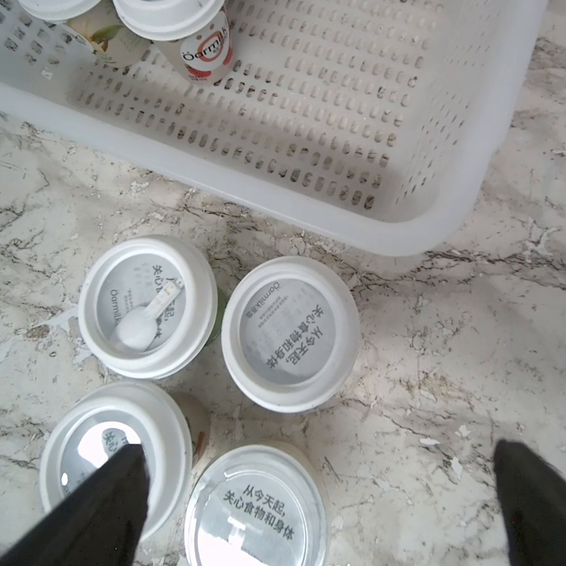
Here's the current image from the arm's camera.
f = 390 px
The small white spoon lies to the gripper's left.
The side-to-side move that centers the gripper on the flat-lidded cup is 2.9 cm to the left.
Along where the gripper points, the separation between its tips and the flat-lidded cup is 5.2 cm.
The forward offset of the small white spoon from the gripper's fingertips along the gripper's pointing direction is 10.6 cm.
